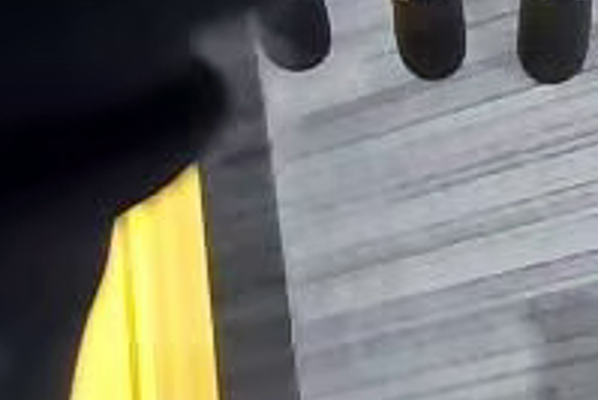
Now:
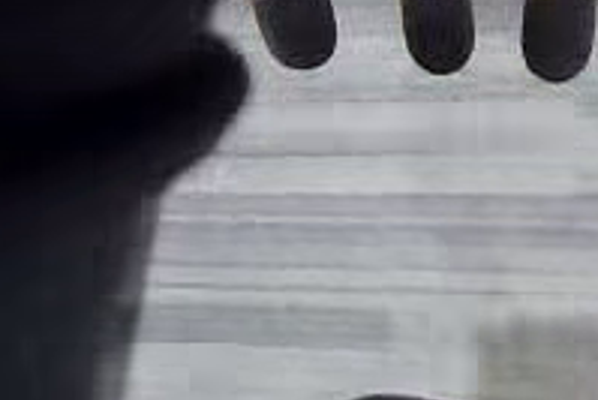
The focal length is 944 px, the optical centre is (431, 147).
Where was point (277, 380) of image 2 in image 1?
out of view
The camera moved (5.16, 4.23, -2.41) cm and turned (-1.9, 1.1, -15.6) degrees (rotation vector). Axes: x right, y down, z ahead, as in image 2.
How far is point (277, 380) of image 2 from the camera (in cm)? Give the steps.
Same point in image 1: out of view, so can't triangulate
Depth ≈ 62.0 cm
